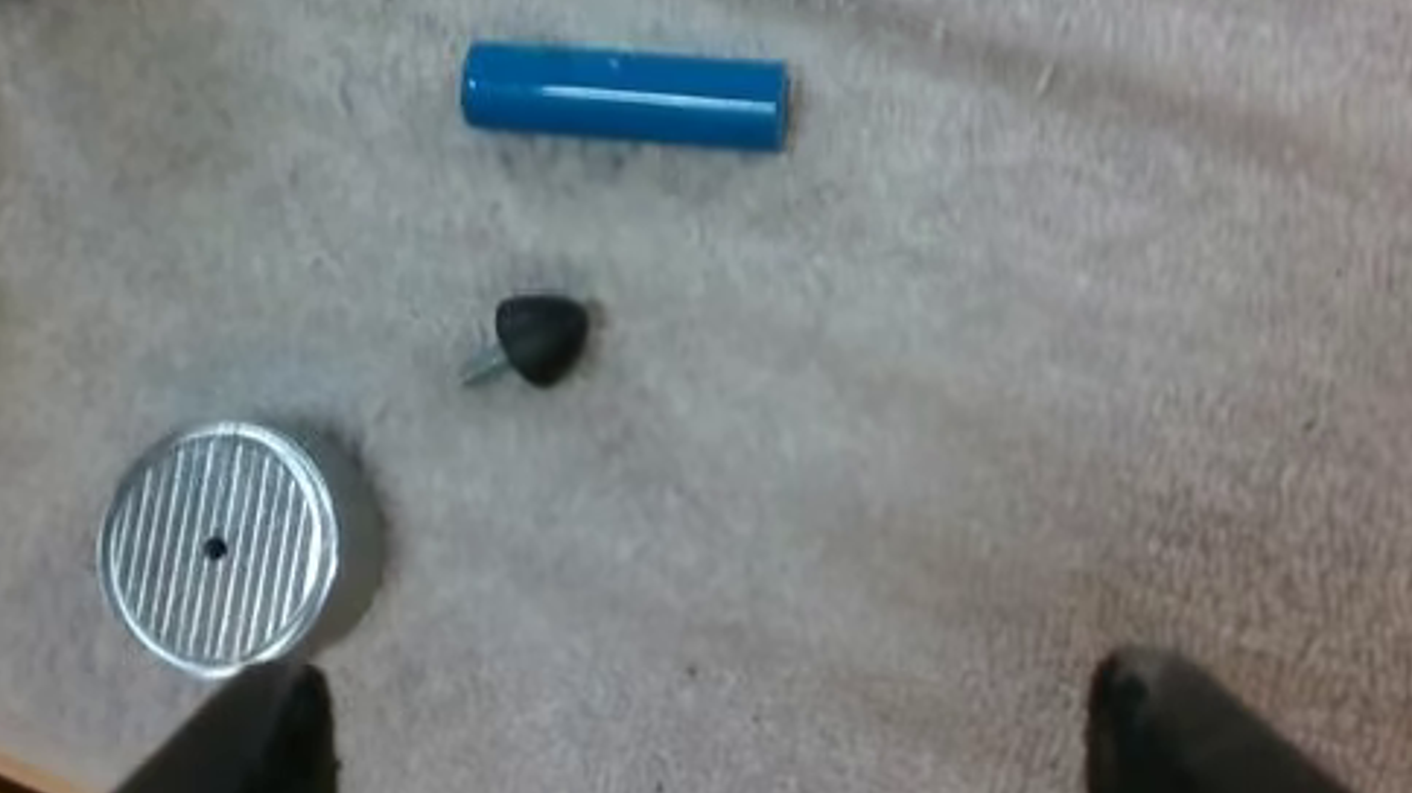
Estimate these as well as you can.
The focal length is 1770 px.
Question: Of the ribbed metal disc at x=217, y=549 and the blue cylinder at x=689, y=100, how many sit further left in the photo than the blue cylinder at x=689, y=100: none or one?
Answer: one

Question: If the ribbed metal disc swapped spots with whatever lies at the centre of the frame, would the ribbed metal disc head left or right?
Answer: right

